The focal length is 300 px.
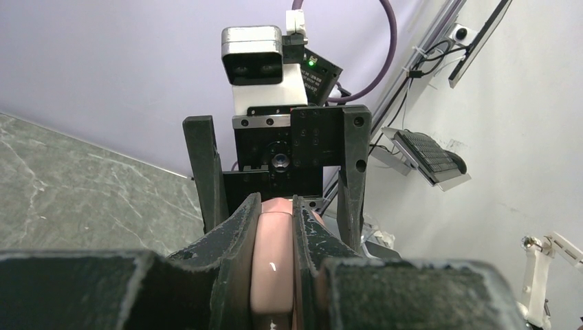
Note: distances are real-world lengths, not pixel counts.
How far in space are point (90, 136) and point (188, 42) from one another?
0.360 m

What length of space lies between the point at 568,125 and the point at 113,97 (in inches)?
61.84

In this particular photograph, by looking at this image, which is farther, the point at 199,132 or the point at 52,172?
the point at 52,172

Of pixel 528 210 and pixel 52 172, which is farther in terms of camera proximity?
pixel 528 210

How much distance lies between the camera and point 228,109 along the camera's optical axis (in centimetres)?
76.9

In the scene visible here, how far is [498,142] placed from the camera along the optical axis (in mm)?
1139

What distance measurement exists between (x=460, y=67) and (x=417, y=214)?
2.726ft

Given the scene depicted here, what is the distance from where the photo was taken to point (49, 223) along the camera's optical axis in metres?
0.499

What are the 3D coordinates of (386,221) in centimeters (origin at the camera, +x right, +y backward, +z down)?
(40.9, -127.2, 23.5)

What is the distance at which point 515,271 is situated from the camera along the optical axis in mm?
1576

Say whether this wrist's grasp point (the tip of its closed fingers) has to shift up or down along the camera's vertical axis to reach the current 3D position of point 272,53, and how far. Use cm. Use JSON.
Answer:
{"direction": "up", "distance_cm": 9.4}

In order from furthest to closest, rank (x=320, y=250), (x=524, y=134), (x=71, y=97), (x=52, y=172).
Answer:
1. (x=524, y=134)
2. (x=71, y=97)
3. (x=52, y=172)
4. (x=320, y=250)

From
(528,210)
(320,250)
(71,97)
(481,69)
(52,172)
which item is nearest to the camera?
(320,250)

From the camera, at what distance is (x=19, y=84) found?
2.256 feet

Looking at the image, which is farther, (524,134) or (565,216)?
(565,216)

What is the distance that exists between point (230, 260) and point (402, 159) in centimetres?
86.8

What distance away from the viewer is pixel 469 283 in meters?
0.032

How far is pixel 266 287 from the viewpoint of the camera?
97 millimetres

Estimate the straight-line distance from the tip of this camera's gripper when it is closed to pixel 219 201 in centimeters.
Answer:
8.0

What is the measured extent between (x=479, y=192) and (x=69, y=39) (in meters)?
1.496

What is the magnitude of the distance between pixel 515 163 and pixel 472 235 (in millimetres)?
394

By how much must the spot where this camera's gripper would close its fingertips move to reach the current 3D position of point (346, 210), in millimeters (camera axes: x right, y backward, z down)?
(46, -64, 14)

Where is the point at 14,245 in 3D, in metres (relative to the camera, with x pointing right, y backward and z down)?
(-0.418, -0.444, 0.119)

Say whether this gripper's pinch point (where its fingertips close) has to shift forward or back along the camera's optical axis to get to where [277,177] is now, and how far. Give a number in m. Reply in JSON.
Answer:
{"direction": "forward", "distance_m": 0.113}

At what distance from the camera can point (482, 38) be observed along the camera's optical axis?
22.54 inches

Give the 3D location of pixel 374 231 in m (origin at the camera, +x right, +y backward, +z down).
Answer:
(0.281, -0.997, 0.217)

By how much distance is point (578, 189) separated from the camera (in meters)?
1.331
